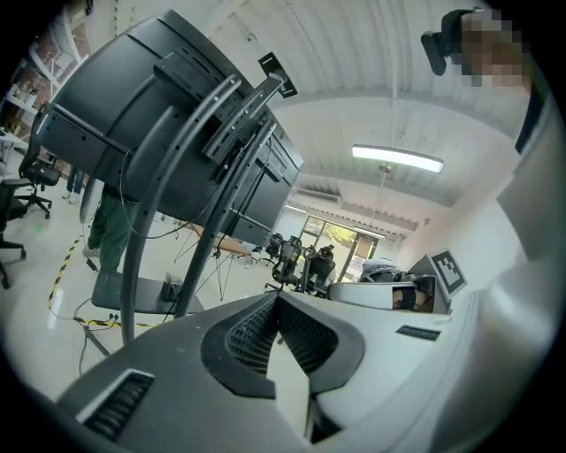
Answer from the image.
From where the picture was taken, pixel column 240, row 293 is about 2.06m away.
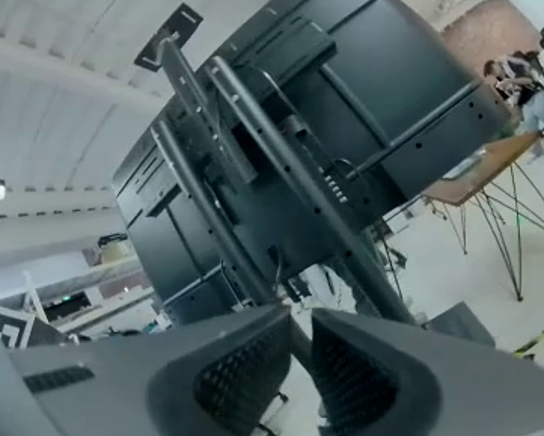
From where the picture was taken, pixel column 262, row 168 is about 0.52m away.
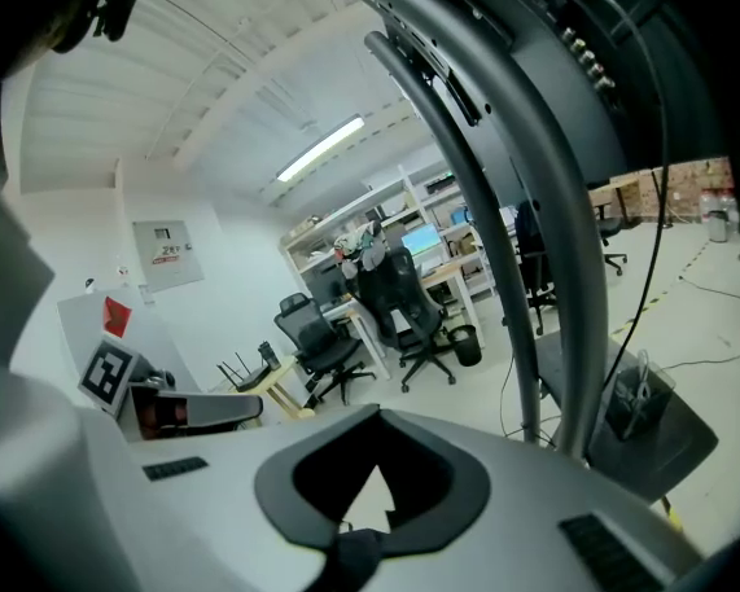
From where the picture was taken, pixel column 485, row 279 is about 2.29m away.
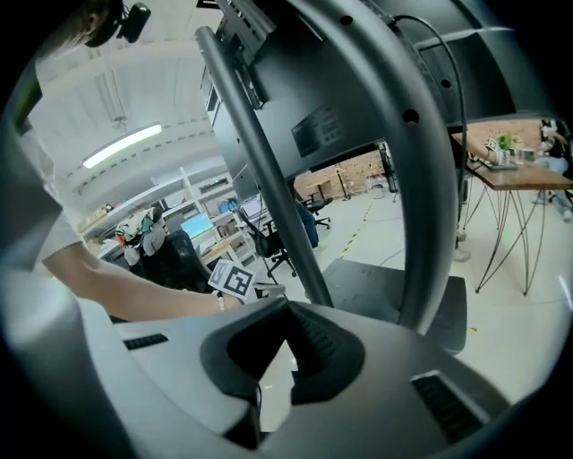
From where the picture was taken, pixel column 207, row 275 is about 0.93m away.
